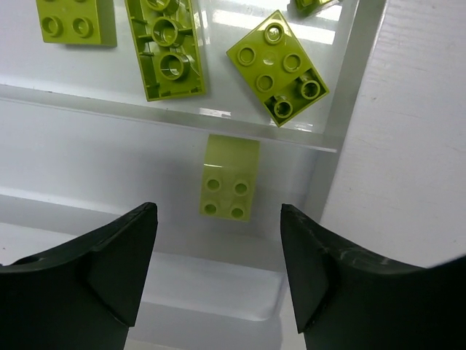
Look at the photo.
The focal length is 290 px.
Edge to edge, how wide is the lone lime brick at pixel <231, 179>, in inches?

roughly 1.2 in

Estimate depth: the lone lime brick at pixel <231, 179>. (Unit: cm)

roughly 16.8 cm

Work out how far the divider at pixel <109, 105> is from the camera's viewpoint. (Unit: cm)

roughly 17.2 cm

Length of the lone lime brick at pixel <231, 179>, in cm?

roughly 4.9 cm

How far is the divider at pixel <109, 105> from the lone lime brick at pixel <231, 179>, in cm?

roughly 8.7 cm

